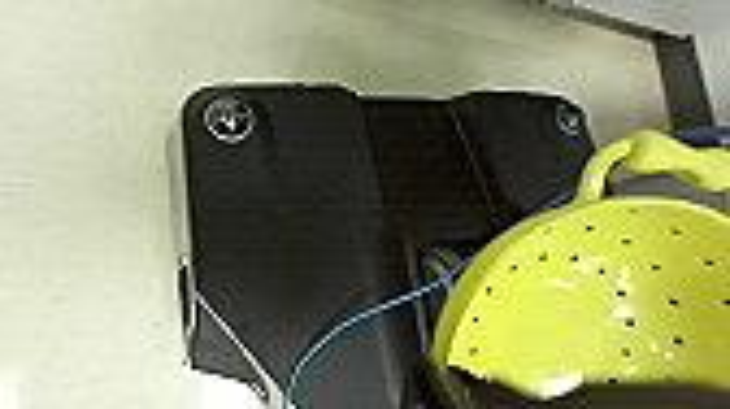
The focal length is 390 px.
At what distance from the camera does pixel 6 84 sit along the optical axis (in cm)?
64.6

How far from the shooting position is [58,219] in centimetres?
62.8

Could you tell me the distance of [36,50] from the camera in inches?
26.34

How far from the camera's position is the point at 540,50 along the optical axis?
43.25 inches

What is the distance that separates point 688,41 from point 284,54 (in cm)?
122.5

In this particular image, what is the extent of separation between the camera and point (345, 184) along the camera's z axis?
1.551 feet

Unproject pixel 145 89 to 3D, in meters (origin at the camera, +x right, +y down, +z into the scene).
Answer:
(-0.394, -0.208, 0.708)

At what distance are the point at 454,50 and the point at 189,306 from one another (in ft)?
2.82

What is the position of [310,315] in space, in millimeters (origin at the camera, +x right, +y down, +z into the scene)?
(-56, 114, 407)

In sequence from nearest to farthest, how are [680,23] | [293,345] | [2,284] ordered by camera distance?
[293,345], [2,284], [680,23]

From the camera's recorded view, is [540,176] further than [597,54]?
No

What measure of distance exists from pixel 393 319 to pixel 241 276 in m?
0.17

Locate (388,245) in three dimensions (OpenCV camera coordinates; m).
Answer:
(0.027, 0.046, 0.438)

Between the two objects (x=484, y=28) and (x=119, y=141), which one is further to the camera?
(x=484, y=28)

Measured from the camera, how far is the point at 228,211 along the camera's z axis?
427 millimetres

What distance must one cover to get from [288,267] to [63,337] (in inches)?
17.20

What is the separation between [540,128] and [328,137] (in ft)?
1.17

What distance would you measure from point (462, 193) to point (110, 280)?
56.7 cm

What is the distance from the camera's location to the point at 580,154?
63.7cm

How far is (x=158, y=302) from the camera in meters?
0.64

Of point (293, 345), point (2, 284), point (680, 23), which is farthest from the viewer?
point (680, 23)

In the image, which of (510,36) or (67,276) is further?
(510,36)

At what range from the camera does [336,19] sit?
34.65 inches
